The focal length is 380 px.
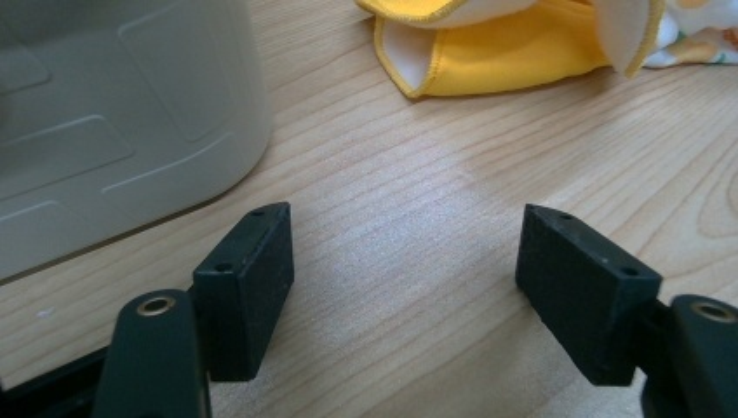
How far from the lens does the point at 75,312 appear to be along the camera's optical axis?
0.101m

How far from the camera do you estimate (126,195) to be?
0.099 metres

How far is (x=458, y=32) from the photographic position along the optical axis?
0.135m

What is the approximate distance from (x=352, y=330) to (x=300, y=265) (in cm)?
2.4

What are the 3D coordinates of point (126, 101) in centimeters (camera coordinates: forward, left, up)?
(7.9, 5.1, 2.3)

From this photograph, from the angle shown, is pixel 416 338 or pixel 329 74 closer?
pixel 416 338

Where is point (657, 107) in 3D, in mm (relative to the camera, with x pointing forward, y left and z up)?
(140, -107, 38)

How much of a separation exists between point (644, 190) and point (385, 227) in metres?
0.086

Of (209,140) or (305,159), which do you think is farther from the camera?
(305,159)

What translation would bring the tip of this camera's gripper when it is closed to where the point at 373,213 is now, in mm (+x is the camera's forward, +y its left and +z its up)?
(3, 8, 6)

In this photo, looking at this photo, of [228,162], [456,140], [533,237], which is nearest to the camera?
[533,237]

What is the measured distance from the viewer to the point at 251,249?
0.229 ft

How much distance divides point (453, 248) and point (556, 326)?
3.8 cm

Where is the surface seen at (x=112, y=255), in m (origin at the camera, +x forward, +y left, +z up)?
(0.109, 0.075, -0.013)

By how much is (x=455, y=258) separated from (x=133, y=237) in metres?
0.095

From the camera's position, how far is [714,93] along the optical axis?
144 mm

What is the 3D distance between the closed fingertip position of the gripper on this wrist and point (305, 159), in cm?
4.1

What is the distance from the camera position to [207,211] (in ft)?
0.382

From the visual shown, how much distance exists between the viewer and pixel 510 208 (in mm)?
118

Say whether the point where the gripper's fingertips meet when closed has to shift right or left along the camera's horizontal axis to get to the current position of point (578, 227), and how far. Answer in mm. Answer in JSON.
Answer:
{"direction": "right", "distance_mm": 34}

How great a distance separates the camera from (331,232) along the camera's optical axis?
113mm

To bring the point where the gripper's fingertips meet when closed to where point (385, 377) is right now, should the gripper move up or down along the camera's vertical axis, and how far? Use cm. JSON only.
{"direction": "down", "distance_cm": 3.4}

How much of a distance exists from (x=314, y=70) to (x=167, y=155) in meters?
0.073

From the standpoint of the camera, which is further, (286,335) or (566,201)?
(566,201)

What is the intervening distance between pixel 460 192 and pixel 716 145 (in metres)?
0.094

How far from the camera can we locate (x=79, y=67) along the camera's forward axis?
7.0 cm

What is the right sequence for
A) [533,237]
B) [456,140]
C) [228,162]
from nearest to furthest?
[533,237] < [228,162] < [456,140]
